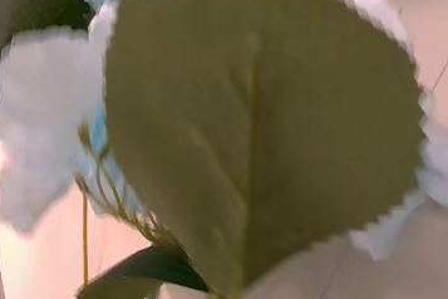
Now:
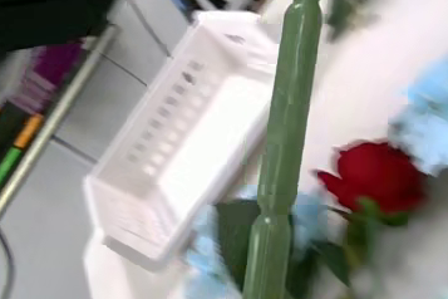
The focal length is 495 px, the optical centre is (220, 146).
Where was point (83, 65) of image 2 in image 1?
out of view
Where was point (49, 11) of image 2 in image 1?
out of view
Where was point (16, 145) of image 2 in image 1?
out of view
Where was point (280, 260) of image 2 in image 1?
moved
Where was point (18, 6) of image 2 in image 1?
out of view
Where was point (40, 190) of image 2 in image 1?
out of view
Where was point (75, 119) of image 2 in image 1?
out of view
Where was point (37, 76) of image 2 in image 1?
out of view
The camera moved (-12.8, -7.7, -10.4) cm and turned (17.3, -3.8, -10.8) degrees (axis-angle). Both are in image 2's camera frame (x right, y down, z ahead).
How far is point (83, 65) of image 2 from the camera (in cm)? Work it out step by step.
Match in image 1: out of view, so can't triangulate
Depth by eye ~ 213.0 cm
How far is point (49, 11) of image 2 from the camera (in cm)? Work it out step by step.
Match in image 1: out of view, so can't triangulate
Depth by eye ~ 21.2 cm
